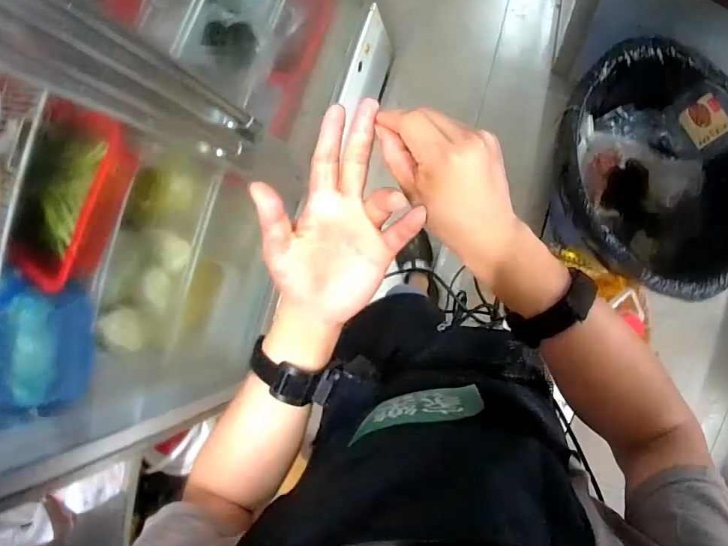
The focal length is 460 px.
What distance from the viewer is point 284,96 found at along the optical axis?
98.5 centimetres

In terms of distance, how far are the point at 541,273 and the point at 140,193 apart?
716mm

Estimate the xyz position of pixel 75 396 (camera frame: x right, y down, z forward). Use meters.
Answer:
(-0.458, 0.203, 0.615)

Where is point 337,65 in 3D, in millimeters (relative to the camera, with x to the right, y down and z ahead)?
(-68, -533, 1103)

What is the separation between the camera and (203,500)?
0.35 metres

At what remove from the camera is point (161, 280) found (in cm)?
87.9

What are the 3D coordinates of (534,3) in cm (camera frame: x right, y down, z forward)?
(65.0, -100.0, 143.2)

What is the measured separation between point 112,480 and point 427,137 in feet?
2.66

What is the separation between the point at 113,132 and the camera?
53.1 centimetres

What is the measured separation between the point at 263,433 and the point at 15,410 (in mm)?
450

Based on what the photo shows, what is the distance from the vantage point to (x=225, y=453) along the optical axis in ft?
1.20

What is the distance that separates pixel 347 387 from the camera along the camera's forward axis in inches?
14.86

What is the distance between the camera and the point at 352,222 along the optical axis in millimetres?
334

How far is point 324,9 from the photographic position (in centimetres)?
101.5

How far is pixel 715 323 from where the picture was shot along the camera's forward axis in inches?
51.17
